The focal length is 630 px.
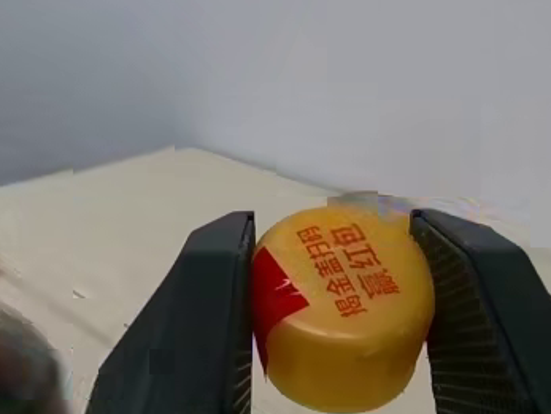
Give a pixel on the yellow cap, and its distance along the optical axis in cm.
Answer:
(343, 306), 8.0 cm

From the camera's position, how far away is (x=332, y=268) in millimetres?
85

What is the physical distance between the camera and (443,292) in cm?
8.3

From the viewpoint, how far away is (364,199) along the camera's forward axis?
633 mm

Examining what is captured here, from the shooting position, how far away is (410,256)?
0.087m

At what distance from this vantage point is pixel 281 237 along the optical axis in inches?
3.54

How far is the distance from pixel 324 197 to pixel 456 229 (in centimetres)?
65.9

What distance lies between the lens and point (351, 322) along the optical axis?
0.258 ft

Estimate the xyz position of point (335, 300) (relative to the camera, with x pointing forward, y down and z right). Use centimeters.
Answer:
(8.1, 1.2, 0.8)

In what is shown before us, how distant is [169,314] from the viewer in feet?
0.229

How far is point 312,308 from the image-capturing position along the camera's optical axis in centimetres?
8.0

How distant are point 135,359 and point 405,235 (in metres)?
0.044

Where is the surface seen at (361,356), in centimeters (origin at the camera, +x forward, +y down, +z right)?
(7.8, 1.8, 1.1)

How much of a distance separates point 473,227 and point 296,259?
2.7 centimetres

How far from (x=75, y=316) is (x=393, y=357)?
1.366 ft
